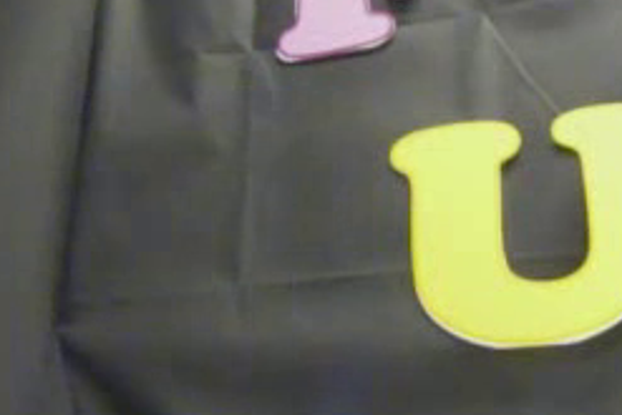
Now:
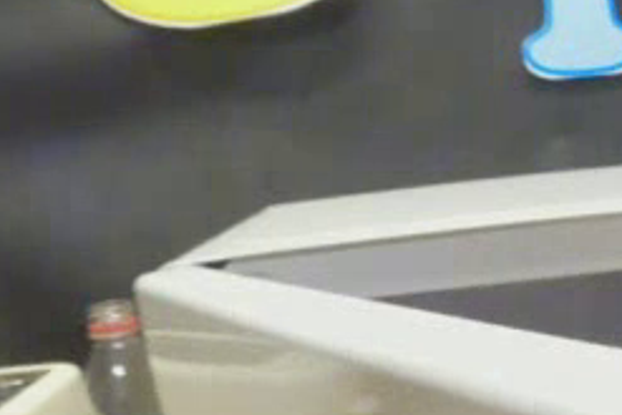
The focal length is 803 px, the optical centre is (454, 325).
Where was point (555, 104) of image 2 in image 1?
out of view
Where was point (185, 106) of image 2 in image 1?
[491, 406]
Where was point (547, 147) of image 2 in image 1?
out of view
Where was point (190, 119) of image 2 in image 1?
out of view
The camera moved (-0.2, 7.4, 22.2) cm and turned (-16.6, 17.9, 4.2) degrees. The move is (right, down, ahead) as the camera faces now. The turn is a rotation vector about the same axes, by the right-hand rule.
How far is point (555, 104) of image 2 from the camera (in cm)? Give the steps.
Match in image 1: out of view, so can't triangulate
Depth ≈ 73.9 cm
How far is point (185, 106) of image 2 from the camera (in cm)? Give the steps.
Match in image 1: (491, 406)
Lens distortion: too large to triangulate
Depth ≈ 70.0 cm
